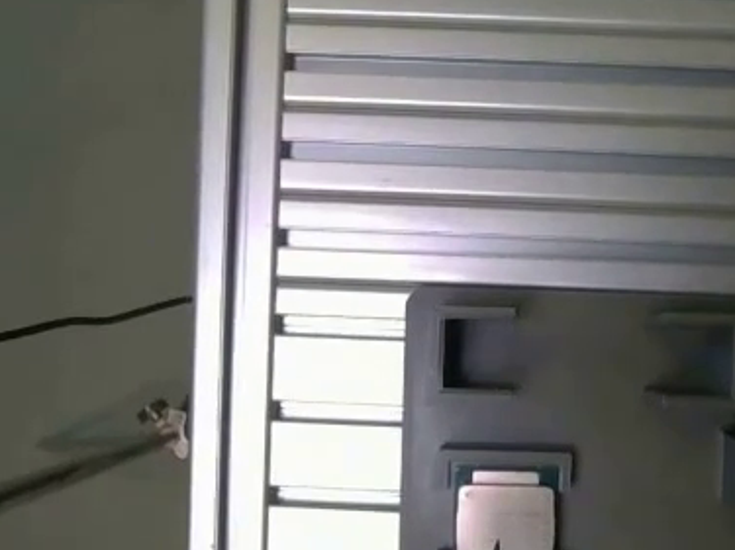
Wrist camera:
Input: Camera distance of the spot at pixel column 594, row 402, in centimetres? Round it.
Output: 33 centimetres
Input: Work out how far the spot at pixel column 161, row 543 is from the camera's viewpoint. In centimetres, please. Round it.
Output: 123 centimetres
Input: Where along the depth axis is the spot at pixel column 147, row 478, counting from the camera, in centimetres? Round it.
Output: 123 centimetres
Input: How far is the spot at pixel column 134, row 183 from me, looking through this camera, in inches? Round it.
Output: 50 inches
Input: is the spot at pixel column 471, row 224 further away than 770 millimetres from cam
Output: no
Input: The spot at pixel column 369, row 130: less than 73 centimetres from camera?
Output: yes
